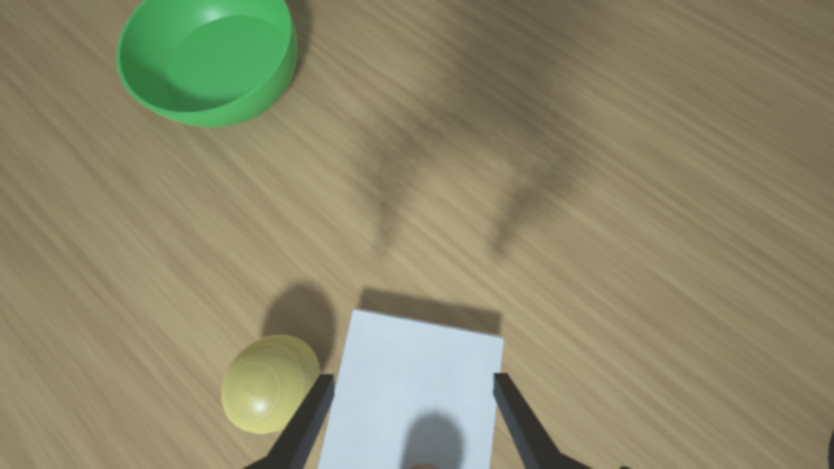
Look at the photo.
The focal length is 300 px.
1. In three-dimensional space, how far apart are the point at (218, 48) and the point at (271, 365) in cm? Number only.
27.4
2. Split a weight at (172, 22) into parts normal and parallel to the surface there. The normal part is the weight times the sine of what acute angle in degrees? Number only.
24
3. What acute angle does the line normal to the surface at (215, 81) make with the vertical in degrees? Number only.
0
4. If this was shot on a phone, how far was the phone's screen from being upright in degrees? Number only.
77
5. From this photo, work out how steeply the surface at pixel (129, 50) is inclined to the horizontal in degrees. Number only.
85
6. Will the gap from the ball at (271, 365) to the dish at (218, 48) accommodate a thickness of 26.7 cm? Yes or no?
no
